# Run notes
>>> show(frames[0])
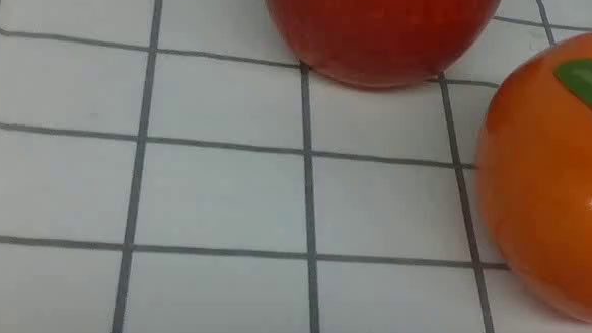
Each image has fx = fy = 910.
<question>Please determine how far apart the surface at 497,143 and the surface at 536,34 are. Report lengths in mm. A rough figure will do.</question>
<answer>approx. 126 mm</answer>
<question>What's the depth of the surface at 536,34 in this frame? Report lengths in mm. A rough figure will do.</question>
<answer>approx. 338 mm</answer>
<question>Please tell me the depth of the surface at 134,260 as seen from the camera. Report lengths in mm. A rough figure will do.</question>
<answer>approx. 240 mm</answer>
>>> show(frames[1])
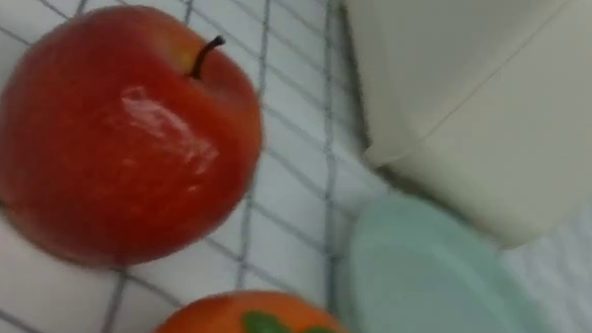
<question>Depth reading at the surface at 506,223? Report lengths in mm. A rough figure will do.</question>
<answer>approx. 508 mm</answer>
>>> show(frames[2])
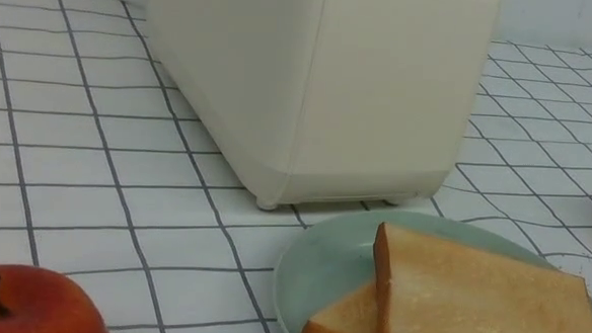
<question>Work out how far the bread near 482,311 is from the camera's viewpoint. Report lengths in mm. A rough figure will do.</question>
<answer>approx. 414 mm</answer>
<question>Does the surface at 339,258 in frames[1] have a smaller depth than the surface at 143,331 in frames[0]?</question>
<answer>no</answer>
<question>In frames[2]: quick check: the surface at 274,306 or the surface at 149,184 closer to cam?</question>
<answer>the surface at 274,306</answer>
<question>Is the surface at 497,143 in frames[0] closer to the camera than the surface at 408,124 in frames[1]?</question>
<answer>yes</answer>
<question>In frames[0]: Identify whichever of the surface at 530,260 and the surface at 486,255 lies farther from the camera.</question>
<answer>the surface at 486,255</answer>
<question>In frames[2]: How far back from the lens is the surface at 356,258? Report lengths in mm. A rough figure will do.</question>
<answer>approx. 505 mm</answer>
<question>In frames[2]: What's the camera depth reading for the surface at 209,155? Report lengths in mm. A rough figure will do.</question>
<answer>approx. 566 mm</answer>
